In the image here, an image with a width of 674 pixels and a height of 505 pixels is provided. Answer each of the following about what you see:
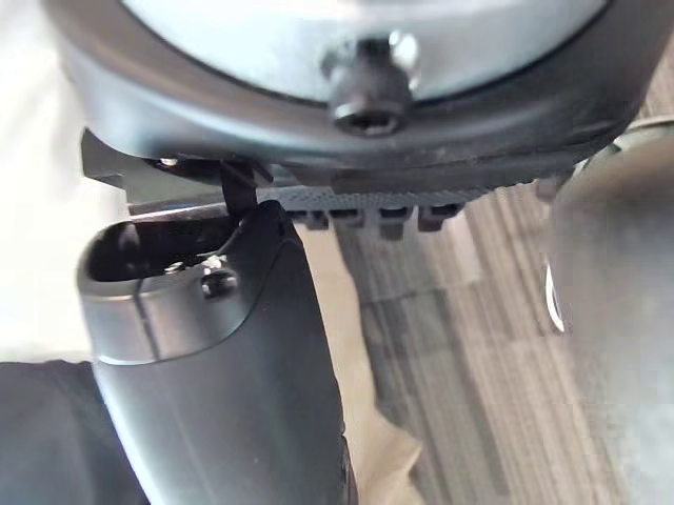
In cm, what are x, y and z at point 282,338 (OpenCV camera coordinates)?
(-1.3, 1.7, 6.7)

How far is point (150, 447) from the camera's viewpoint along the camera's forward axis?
60 mm

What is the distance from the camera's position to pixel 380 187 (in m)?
0.07

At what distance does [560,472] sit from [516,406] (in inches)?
6.88

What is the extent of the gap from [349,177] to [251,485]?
66mm

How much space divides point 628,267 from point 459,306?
2.215ft

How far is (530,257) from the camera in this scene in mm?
622

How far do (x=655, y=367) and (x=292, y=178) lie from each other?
95 mm

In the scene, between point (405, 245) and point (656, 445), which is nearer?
point (656, 445)

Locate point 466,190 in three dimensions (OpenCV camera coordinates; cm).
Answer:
(3.0, -1.6, 7.7)

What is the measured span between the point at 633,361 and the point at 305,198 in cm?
9.3

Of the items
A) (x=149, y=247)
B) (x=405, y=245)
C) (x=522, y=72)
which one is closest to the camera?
(x=522, y=72)

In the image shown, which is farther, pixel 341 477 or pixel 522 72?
pixel 341 477

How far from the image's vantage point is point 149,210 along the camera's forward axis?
64mm

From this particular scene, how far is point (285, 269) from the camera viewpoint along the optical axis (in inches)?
2.74

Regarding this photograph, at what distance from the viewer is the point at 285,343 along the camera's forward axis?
0.07 m

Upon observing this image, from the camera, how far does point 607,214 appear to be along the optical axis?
81 mm

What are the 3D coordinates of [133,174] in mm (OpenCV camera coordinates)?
(-42, -16, 63)

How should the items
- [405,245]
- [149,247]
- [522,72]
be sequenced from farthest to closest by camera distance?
1. [405,245]
2. [149,247]
3. [522,72]

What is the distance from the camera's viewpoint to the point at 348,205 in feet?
0.31

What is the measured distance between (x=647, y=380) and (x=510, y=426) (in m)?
0.81

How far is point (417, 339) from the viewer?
78.3 cm

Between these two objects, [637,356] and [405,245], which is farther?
[405,245]
